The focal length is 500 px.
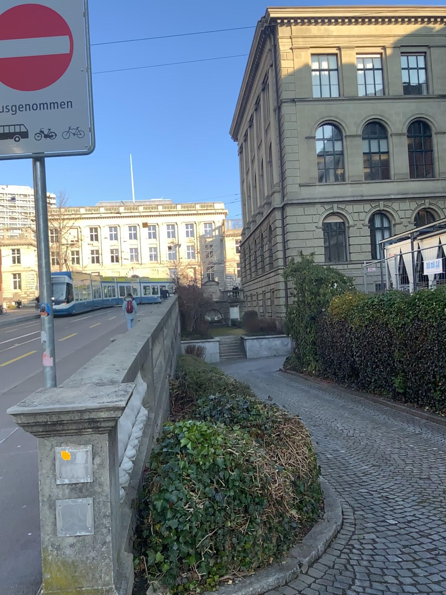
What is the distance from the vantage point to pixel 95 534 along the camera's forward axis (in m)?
2.32

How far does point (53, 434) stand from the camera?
231 cm

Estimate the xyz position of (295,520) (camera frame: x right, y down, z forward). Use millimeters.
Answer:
(531, 1669, 3605)

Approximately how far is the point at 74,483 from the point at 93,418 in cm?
33

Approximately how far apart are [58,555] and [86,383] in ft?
2.69

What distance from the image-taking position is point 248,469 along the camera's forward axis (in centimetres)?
313

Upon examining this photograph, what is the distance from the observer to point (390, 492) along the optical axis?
4.84 meters

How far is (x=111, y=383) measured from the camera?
2664mm

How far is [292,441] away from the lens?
4324 mm

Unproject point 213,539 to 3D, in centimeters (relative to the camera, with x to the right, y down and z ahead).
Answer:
(-5, 144, 288)

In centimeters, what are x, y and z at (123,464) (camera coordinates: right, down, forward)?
(-51, 90, 256)

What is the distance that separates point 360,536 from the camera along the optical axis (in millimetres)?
3863

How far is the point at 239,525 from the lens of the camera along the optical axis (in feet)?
9.80

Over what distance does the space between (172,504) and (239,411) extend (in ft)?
6.11

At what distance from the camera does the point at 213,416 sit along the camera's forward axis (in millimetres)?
4629
